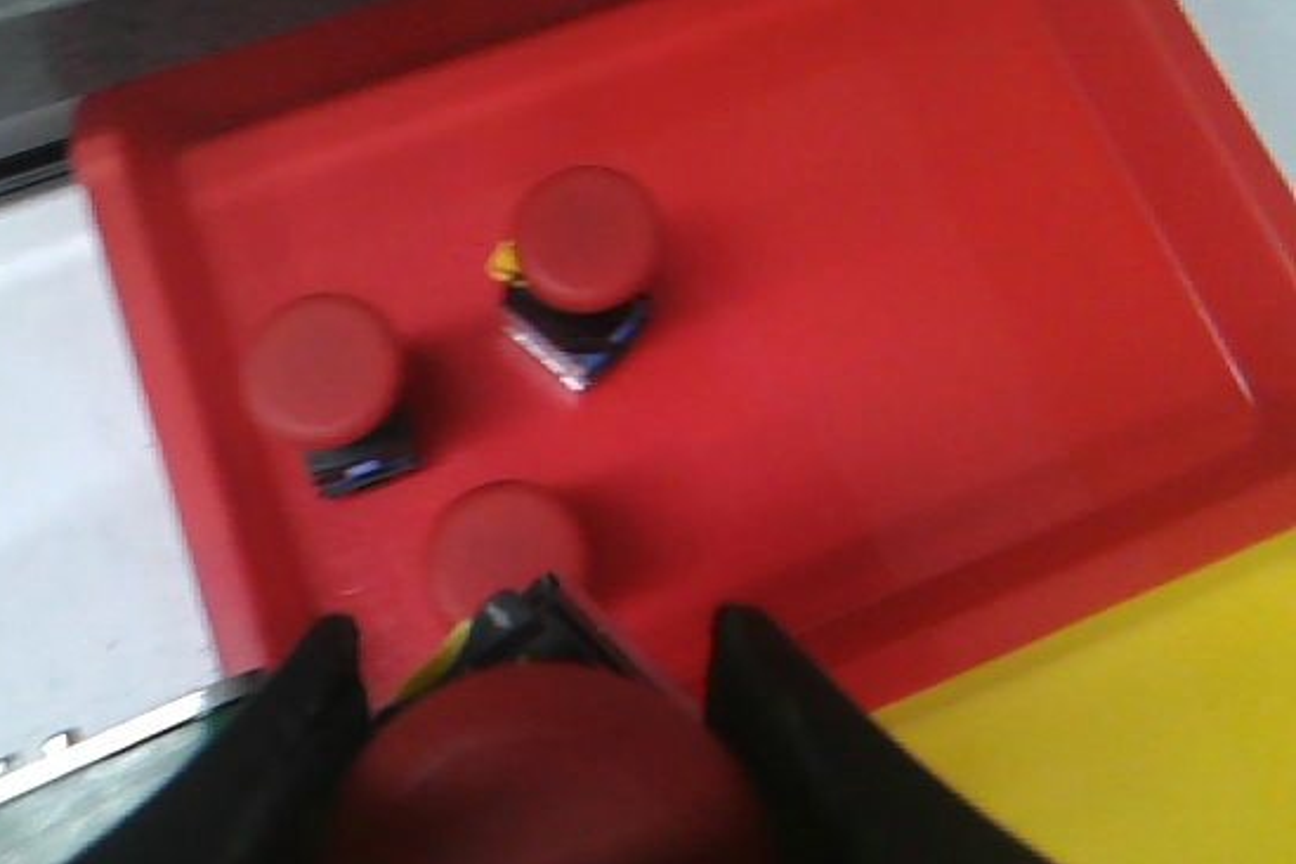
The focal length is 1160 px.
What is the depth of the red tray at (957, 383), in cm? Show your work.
True size ≈ 32.9 cm
Edge pixels: (180, 494), (1263, 154)
Apparent size = sqrt((1263 - 180)^2 + (494 - 154)^2) = 1135 px
Distance = focal length * true size / apparent size = 1160 * 32.9 / 1135 = 33.6 cm
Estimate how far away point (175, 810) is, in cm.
7.8
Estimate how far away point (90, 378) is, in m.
0.354
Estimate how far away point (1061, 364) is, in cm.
35.9
